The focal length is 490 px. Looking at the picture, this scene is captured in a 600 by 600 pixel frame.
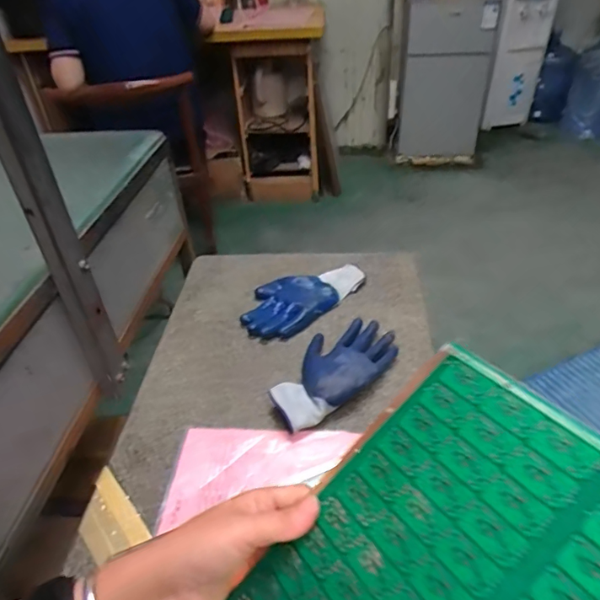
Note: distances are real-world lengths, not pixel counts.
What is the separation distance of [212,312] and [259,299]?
0.260 feet

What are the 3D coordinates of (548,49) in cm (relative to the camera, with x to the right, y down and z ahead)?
(122.1, -123.3, 241.3)

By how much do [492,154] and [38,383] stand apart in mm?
2381

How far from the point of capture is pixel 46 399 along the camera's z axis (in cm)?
51.0

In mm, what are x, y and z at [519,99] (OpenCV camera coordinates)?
(1106, -1009, 2472)

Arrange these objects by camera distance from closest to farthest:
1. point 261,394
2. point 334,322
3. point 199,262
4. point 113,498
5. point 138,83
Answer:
point 113,498
point 261,394
point 334,322
point 199,262
point 138,83

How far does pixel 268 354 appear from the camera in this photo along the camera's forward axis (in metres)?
0.723

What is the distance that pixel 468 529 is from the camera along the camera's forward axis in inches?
11.32

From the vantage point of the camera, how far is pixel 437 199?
6.638 feet

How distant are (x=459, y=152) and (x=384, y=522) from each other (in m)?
2.334

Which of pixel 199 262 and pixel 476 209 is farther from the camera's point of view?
pixel 476 209

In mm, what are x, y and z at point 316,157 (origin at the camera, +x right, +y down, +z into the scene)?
(65, -565, 1940)

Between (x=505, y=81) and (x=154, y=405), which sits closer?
(x=154, y=405)

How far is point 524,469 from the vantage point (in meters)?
0.291

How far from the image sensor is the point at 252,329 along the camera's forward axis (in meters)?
0.744

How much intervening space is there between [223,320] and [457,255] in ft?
3.869

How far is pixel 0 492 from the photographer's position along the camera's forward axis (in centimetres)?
43.3

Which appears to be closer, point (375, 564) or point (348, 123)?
point (375, 564)

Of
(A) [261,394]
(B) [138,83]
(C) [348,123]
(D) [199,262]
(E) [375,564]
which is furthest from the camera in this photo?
(C) [348,123]

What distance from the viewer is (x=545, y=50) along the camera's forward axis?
2.401 m

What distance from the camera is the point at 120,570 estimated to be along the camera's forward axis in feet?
1.026

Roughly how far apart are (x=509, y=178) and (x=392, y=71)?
0.720 metres

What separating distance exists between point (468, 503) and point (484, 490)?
0.012 meters
